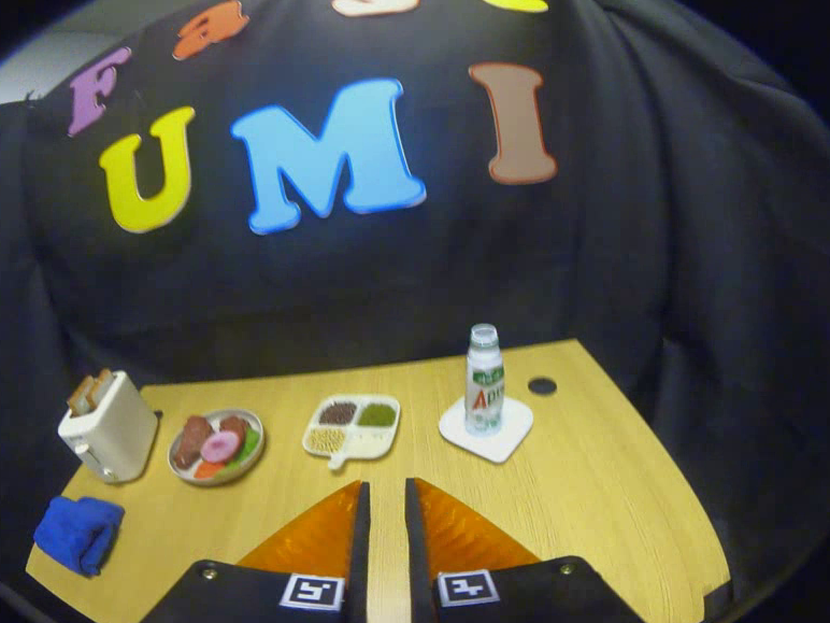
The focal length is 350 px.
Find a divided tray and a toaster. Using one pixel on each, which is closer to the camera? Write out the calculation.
Divided tray: at (353, 428), depth: about 55.6 cm
Toaster: at (109, 424), depth: about 42.8 cm
Comparison: 42.8 < 55.6
Answer: toaster
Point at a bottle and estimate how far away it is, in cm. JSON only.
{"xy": [484, 379], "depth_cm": 45.5}
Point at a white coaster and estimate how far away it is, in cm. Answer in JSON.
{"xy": [503, 442], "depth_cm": 48.8}
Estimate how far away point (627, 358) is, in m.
0.738
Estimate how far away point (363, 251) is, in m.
0.630
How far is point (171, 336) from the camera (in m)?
0.709
